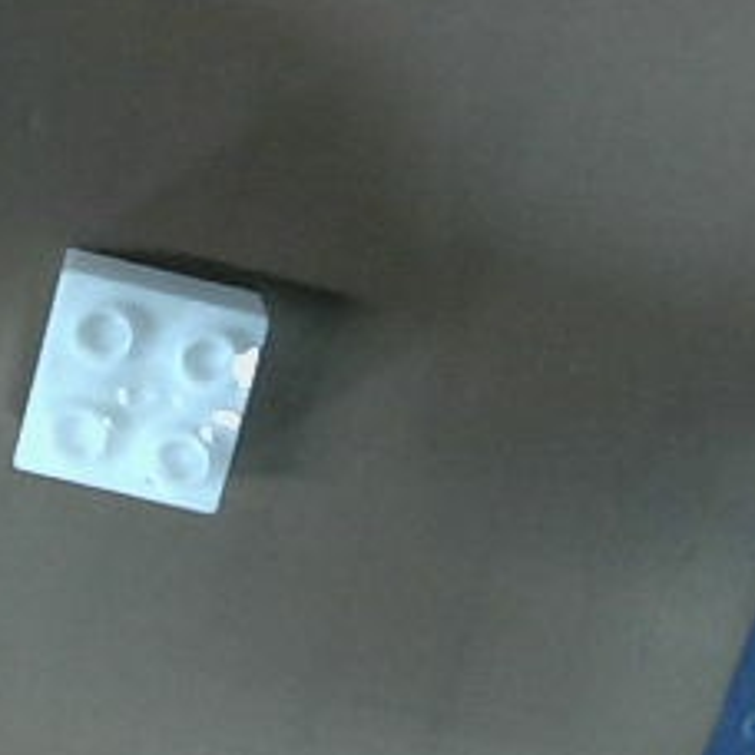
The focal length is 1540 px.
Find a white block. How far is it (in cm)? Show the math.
Position in the image: (153, 349)
Edge pixels: (117, 493), (169, 273)
Size in pixels = √((169 − 117)² + (493 − 273)²) = 226 px
Physical size ≈ 3.4 cm
Depth = focal length × physical size / size in pixels = 1540 × 3.4 / 226 = 23.2 cm
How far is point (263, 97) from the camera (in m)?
0.24
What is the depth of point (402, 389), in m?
0.25
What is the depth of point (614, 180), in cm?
24.2
